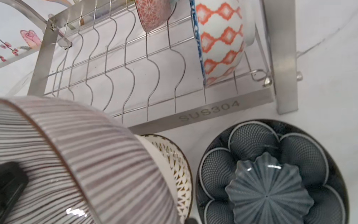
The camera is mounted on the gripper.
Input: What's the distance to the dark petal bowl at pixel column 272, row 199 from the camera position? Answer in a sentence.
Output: The distance between the lens and the dark petal bowl at pixel column 272, row 199 is 0.242 metres.
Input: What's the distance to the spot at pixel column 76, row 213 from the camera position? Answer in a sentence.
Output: The distance between the lens and the spot at pixel column 76, row 213 is 0.139 metres.
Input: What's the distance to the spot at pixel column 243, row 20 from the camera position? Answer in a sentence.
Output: The distance between the lens and the spot at pixel column 243, row 20 is 0.227 metres.
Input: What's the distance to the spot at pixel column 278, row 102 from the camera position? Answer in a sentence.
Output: The distance between the lens and the spot at pixel column 278, row 102 is 0.261 metres.
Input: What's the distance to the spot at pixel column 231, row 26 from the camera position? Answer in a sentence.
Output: The distance between the lens and the spot at pixel column 231, row 26 is 0.217 metres.
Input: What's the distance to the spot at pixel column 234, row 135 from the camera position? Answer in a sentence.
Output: The distance between the lens and the spot at pixel column 234, row 135 is 0.239 metres.
